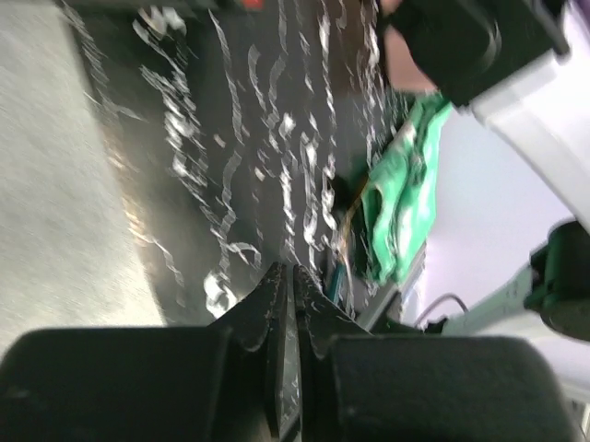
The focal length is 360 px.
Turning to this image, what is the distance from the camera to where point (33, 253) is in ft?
0.496

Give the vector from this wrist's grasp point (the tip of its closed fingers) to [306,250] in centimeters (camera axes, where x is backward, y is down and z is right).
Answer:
(-20.6, 0.6, 1.2)

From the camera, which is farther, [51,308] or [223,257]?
[223,257]

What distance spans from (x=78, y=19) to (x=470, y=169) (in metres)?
0.708

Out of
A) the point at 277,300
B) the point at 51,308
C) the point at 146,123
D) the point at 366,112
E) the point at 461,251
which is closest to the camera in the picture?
the point at 277,300

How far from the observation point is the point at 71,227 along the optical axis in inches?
6.40

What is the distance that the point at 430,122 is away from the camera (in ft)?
1.858

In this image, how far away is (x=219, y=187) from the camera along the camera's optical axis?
0.241m

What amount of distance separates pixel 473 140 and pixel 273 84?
54.4cm

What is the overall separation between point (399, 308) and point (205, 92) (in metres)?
0.568

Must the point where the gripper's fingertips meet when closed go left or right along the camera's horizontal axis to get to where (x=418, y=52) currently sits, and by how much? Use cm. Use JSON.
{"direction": "right", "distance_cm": 6.6}

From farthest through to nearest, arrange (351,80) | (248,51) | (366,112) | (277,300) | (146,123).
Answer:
(366,112)
(351,80)
(248,51)
(146,123)
(277,300)

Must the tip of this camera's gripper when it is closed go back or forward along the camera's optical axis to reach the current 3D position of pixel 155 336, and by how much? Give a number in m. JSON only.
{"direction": "back", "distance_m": 0.114}

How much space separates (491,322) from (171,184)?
0.360 meters

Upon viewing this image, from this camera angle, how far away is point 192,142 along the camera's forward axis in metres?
0.216

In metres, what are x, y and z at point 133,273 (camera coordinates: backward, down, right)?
(-0.192, 0.026, -0.087)

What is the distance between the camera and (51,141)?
0.497 ft

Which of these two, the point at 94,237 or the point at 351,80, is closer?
the point at 94,237

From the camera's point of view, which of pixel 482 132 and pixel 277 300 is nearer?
pixel 277 300

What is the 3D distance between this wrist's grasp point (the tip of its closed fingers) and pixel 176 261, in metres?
0.099

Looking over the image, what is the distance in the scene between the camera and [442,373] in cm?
3.1

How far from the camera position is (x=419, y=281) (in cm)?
83.7

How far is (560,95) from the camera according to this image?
0.607ft

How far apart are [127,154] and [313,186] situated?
198mm

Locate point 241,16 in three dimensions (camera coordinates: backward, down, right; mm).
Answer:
(-236, -138, -36)

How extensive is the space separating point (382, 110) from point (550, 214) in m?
0.434

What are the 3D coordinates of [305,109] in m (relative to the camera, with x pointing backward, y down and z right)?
(-0.318, -0.102, 0.008)
